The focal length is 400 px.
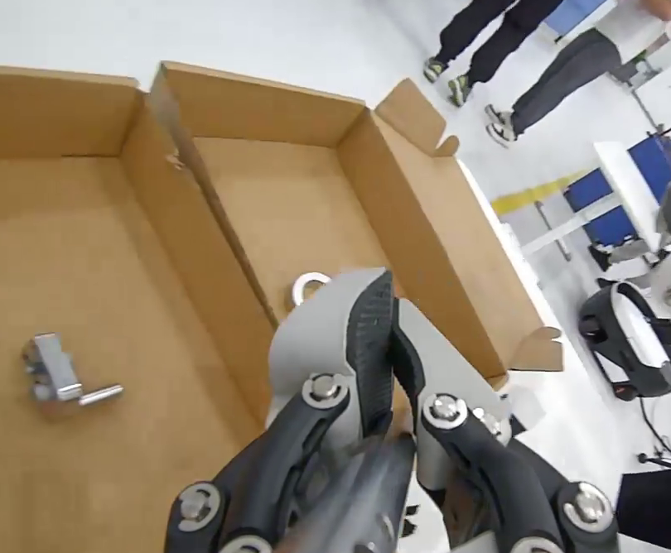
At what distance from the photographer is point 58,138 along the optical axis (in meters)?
0.270

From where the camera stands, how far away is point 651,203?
2081 mm

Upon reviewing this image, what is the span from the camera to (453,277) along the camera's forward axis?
15.62 inches

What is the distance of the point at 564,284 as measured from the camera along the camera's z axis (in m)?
2.341

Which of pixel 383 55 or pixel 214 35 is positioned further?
pixel 383 55

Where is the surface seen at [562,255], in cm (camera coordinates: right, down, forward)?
(154.7, -15.3, 253.3)

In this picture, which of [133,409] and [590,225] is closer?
[133,409]

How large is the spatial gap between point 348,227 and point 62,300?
0.258 m

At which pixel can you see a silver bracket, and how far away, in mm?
(53, 378), 203 mm

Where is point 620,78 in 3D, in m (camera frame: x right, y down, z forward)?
(4.126, -2.938, 5.331)

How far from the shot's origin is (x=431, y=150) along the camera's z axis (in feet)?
1.890

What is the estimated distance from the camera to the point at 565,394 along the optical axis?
53.8 centimetres

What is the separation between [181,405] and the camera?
256 millimetres

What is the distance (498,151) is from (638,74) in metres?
4.551

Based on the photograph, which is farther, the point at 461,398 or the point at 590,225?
the point at 590,225

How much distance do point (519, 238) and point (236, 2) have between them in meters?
1.780

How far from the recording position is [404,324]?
11.4 cm

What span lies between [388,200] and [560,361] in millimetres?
254
